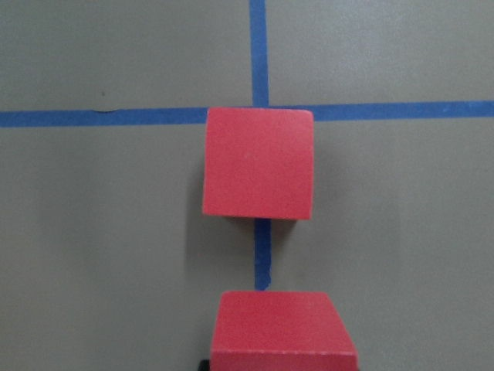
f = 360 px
<question>Planning a pinch grasp on the red block at [259, 148]: how wide is it? Reply in plain English.</question>
<answer>For the red block at [259, 148], the width is 5.0 cm.</answer>
<question>Guess how far the red block at [259, 148] is from the lens. Reply in plain English.</question>
<answer>The range from the camera to the red block at [259, 148] is 16.6 cm.</answer>
